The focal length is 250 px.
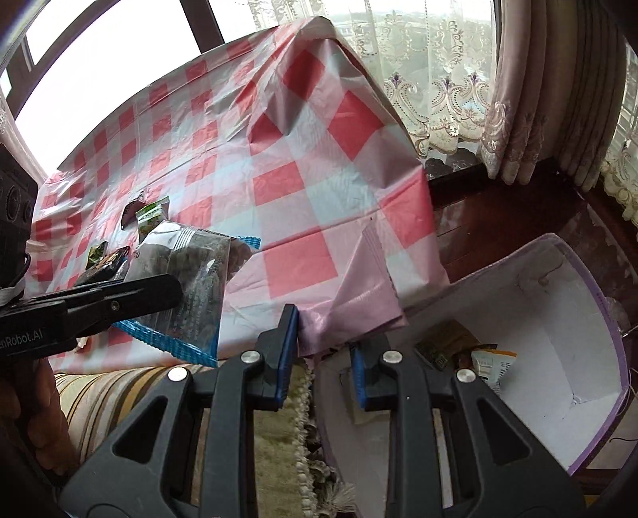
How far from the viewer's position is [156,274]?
0.113 meters

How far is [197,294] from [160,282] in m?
0.022

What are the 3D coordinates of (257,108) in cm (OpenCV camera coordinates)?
(-9.9, -20.9, 31.8)

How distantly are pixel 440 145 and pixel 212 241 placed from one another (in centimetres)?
104.9

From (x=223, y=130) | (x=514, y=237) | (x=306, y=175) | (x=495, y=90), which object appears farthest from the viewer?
(x=514, y=237)

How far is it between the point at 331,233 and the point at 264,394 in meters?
0.158

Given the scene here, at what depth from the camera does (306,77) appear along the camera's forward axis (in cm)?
25.1

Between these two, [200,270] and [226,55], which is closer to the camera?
[200,270]

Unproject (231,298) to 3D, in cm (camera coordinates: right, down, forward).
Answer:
(-7.7, 4.3, 19.3)

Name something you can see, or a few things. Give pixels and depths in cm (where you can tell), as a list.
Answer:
- pink snack packet [363,295]: 8.5 cm
- box [487,359]: 20.6 cm
- striped cushion [120,395]

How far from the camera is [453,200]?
100.5cm

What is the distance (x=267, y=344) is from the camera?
8.8 cm

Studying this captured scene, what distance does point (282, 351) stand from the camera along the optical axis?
84 mm

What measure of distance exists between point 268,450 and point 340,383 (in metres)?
0.161

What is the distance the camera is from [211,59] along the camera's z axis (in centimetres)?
40.1

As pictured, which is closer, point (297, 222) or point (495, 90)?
point (297, 222)

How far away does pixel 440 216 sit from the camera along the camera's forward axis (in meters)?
0.978

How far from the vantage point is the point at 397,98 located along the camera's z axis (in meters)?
0.763
